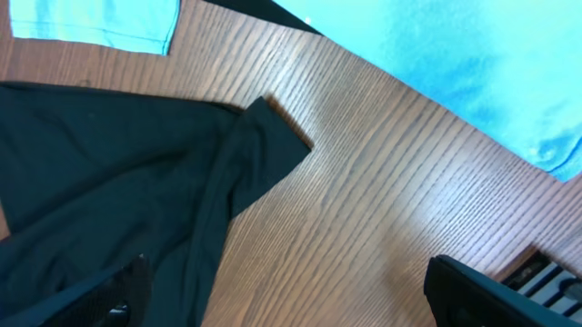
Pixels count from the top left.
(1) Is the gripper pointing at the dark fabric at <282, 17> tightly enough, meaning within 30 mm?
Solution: No.
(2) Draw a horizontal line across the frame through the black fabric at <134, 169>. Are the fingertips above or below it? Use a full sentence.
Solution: The fingertips appear below the black fabric at <134, 169> in the frame.
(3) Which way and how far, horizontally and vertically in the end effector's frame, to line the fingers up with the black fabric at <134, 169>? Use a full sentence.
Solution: The in-plane displacement from the gripper axis to the black fabric at <134, 169> amounts to 180 mm left and 77 mm down.
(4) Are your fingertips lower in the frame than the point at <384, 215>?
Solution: Yes.
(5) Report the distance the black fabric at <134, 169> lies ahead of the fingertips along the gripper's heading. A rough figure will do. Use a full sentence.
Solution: Along the gripper's pointing direction, the black fabric at <134, 169> lies ahead of the fingertips by 232 mm.
